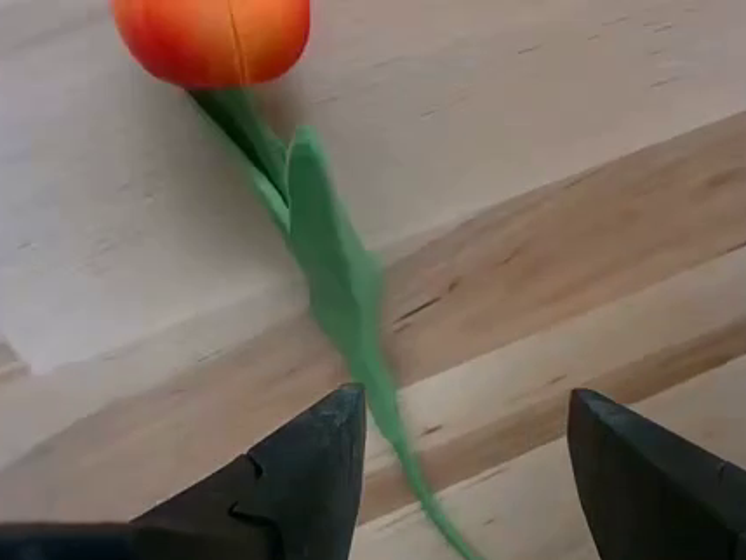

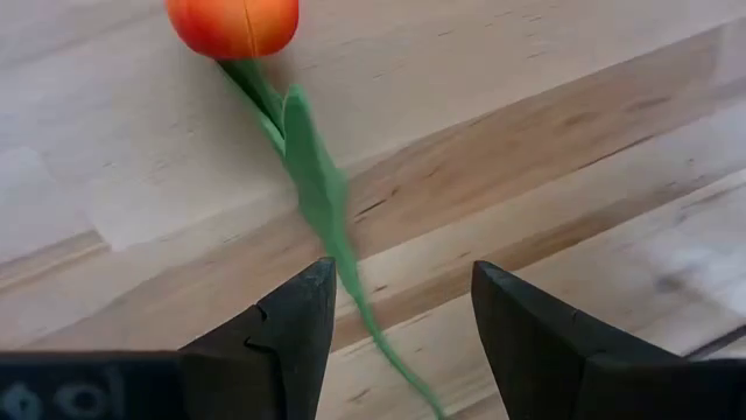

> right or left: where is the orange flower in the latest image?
left
